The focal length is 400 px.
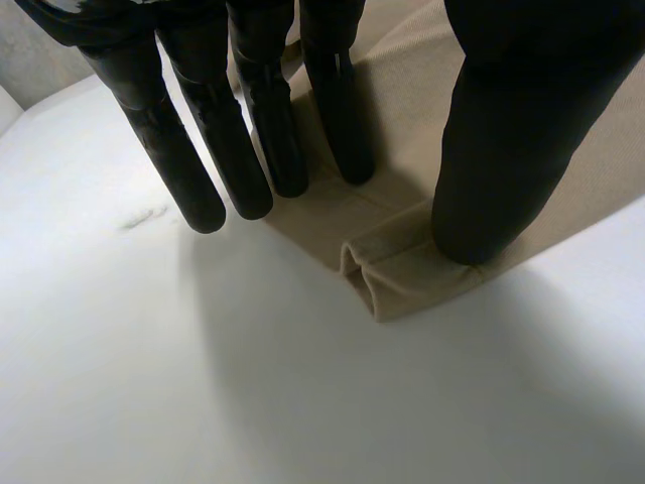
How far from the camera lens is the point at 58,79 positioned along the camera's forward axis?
0.64 meters

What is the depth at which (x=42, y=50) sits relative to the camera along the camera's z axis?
0.62 m

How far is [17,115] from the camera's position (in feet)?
2.02

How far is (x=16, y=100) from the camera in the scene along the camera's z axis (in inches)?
25.23

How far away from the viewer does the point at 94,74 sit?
2.123 ft
